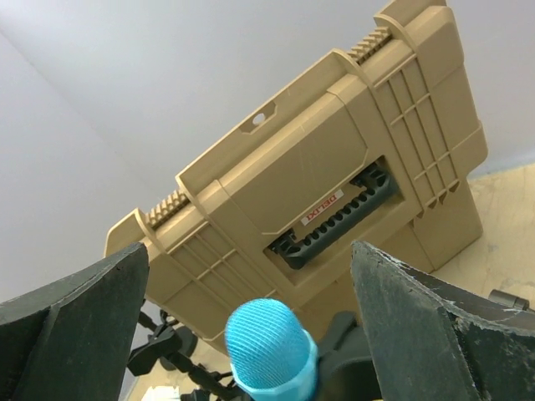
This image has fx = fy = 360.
(1) The microphone is how far from the camera?
Solution: Around 0.188m.
(2) Which side of the fingers is the microphone on, and how far over?
Solution: About 0.013m right, I think.
